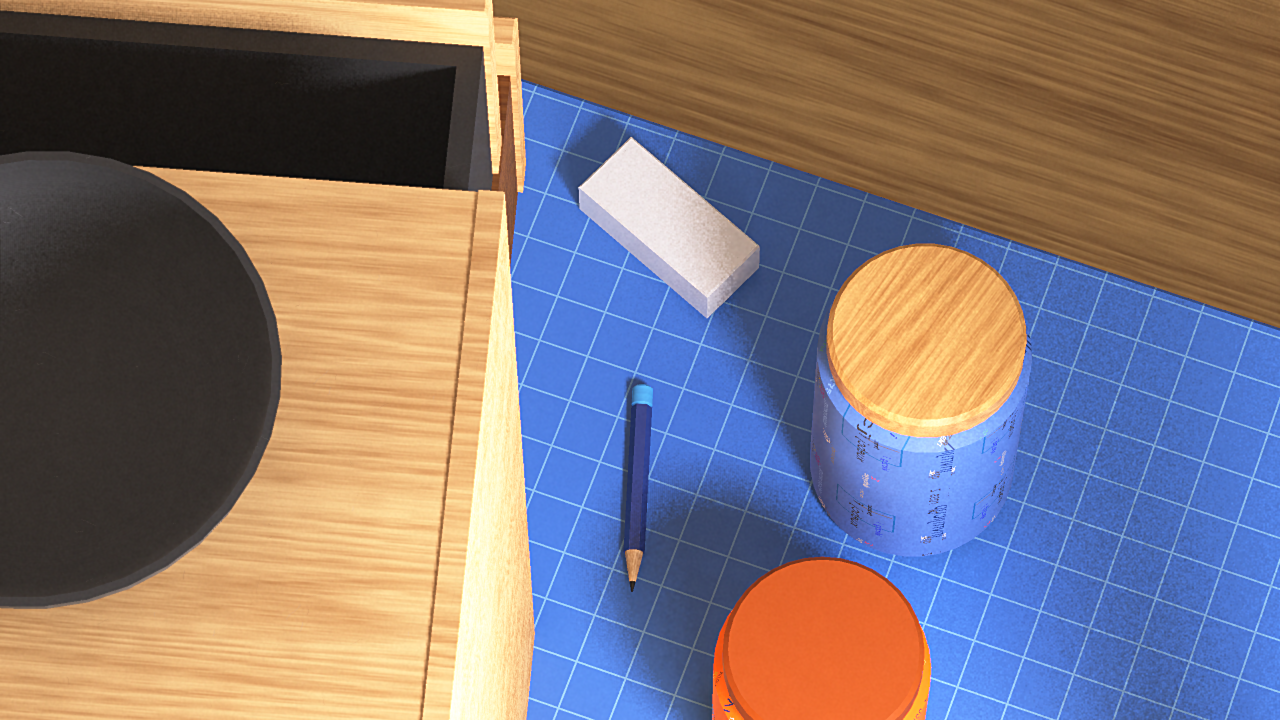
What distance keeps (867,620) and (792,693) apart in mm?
40

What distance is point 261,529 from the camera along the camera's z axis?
1608 mm

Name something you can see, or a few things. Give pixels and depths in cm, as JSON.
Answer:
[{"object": "box", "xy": [669, 227], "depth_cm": 207.4}]

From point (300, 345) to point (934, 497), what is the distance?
414mm

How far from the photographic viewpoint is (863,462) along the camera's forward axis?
6.443 ft

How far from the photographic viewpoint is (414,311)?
163.6 cm

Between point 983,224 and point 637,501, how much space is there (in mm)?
899

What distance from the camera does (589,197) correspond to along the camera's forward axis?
2081 mm

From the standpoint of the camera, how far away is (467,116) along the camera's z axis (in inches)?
66.89

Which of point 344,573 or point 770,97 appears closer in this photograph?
point 344,573

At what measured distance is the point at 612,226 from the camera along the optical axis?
2.086 meters

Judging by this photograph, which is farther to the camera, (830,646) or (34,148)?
(830,646)

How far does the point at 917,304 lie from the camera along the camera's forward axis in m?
1.938

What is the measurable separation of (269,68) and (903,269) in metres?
0.320

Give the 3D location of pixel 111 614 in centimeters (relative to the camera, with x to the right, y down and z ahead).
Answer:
(-16.2, 7.8, 159.7)

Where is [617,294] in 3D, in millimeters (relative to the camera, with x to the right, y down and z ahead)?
(-9, -26, 2088)

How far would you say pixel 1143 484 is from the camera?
2.055 m

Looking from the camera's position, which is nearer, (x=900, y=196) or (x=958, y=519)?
(x=958, y=519)
